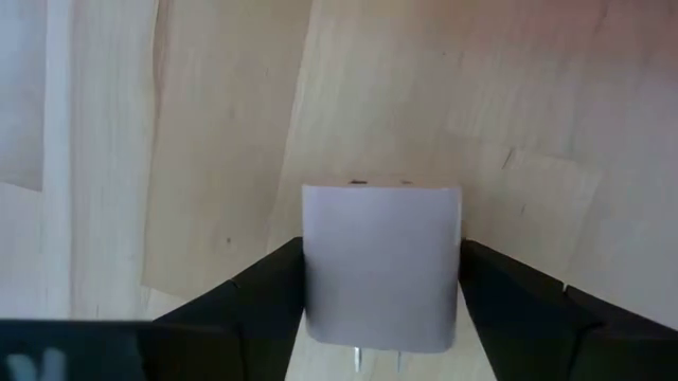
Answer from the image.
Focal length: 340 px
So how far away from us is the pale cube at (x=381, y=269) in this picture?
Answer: Approximately 8.5 cm.
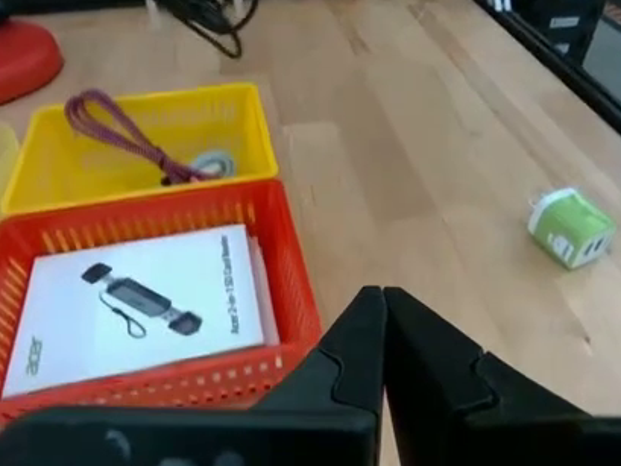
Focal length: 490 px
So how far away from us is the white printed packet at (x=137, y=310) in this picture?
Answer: Approximately 24.3 cm.
